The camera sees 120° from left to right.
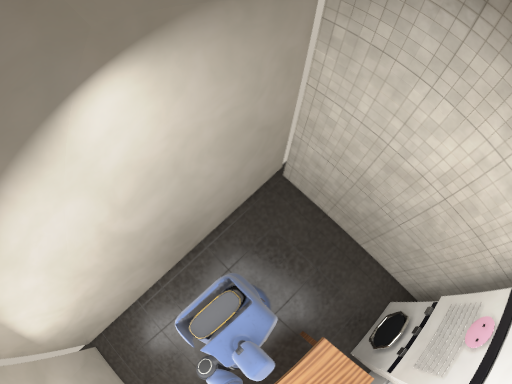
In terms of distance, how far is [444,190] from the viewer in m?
1.20

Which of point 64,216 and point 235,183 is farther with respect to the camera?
point 235,183

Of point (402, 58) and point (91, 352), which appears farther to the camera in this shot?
point (91, 352)

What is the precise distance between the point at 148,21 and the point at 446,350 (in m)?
2.21

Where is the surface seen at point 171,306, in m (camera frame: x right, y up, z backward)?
(-0.881, -1.193, -2.249)

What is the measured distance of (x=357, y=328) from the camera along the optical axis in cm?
217.9

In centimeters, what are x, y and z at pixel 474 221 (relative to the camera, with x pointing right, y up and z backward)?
(138.4, -18.7, -110.2)

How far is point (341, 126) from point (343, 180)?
573 mm

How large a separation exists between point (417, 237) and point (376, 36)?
1.54 m

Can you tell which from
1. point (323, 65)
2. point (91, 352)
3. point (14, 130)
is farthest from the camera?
point (91, 352)

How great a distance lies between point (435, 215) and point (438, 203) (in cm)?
12.9

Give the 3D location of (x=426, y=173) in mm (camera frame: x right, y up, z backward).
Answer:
(1050, 114, -1247)

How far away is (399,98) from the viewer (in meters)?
1.08

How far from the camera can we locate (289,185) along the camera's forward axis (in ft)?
9.22

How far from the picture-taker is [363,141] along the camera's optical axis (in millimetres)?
1523

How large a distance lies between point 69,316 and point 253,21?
2.27 meters

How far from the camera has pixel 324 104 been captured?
1.57 metres

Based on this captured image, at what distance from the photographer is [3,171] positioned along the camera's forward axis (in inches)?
18.63

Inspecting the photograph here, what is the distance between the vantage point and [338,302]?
2.30 meters

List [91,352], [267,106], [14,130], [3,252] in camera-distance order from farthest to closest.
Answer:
1. [91,352]
2. [267,106]
3. [3,252]
4. [14,130]

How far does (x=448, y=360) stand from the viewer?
0.90 metres

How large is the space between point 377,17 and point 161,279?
2802 mm
